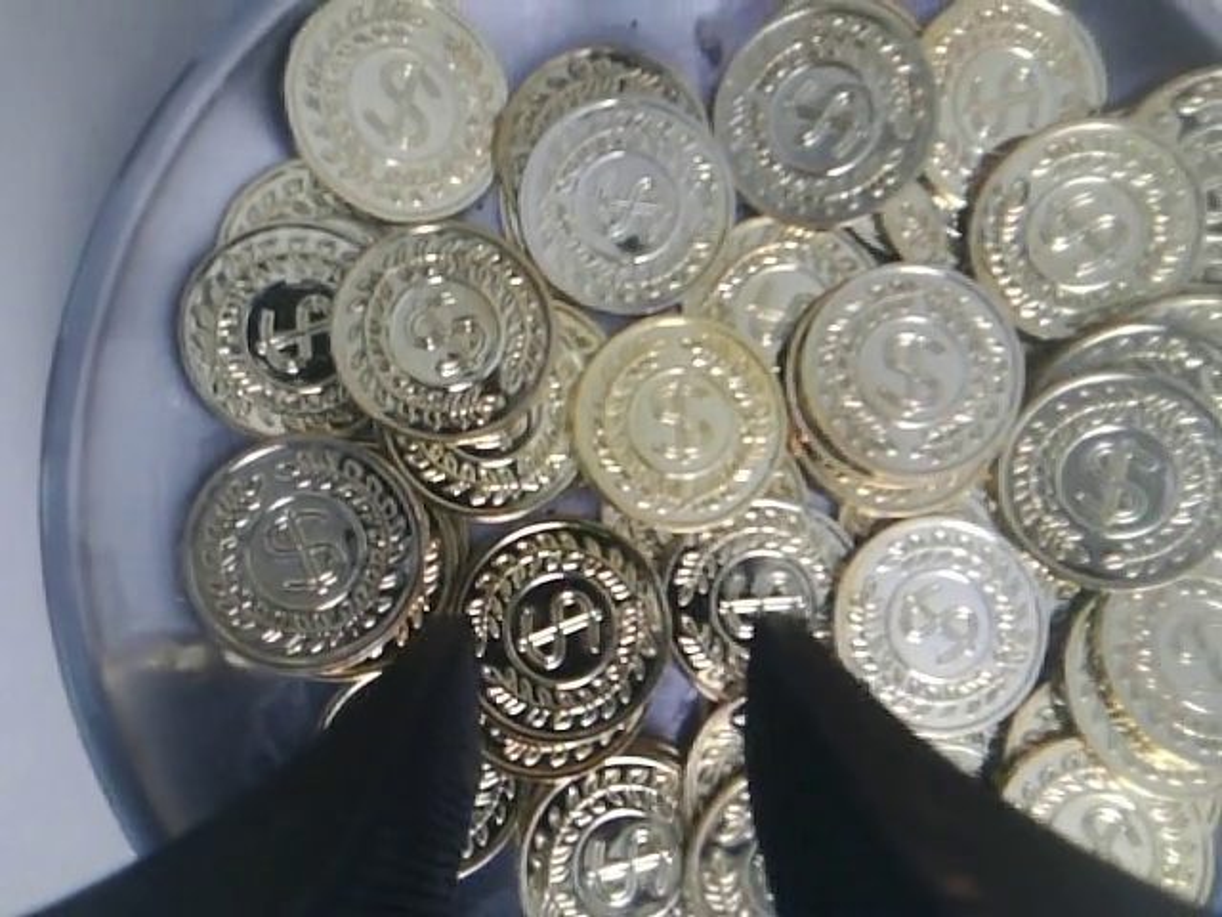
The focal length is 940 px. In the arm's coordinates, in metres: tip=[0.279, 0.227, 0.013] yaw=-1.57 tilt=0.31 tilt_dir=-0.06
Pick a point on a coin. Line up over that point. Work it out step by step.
Coin: at (396, 90)
Spot straight below the gripper: (612, 633)
Offset right in the image ≈ -0.034 m
Offset up in the image ≈ 0.081 m
Image right, in the arm's axes = (cos(yaw), sin(yaw)) = (cos(-1.57), sin(-1.57)) = (0.001, -1.000)
Image up, in the arm's axes = (-sin(yaw), cos(yaw)) = (1.000, 0.001)
Move = offset right × image right + offset up × image up = -0.034 × (0.001, -1.000) + 0.081 × (1.000, 0.001) = (0.081, 0.034) m
New position = tip + move = (0.279, 0.227) + (0.081, 0.034) = (0.360, 0.261) m
Distance to move = √(0.081² + 0.034²) = 0.088 m
Already lined up (within 0.02 m)? 0.088 ≥ 0.02, so no
